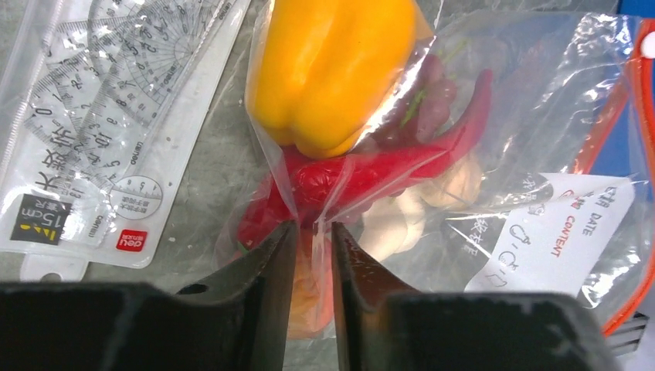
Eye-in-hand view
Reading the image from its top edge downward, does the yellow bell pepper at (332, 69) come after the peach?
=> No.
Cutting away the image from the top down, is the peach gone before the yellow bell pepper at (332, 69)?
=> No.
